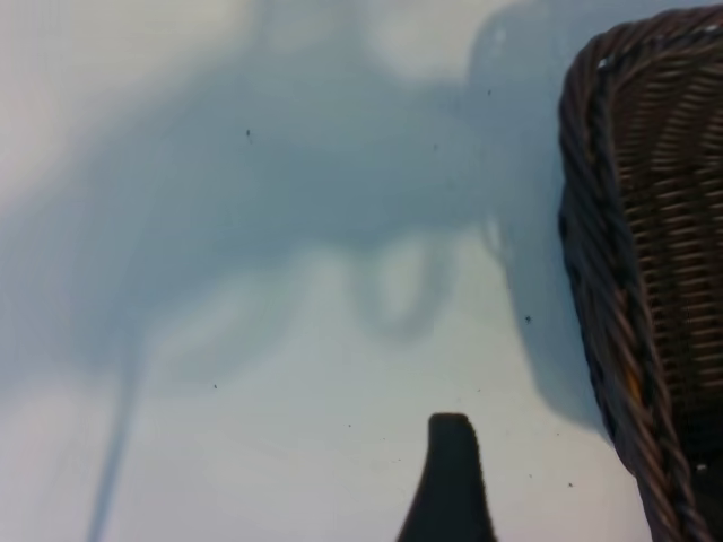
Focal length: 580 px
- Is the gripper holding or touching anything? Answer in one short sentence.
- The dark finger visible at the bottom edge doesn't appear to be holding anything.
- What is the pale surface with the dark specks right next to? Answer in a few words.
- a dark brown woven basket
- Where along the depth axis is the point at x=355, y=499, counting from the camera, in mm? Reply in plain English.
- From where the picture was taken, the point at x=355, y=499 is about 252 mm away.
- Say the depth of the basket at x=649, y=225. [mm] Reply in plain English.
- Seen from the camera, the basket at x=649, y=225 lies at a depth of 287 mm.
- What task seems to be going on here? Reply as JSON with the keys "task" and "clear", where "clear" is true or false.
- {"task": "unknown", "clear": false}
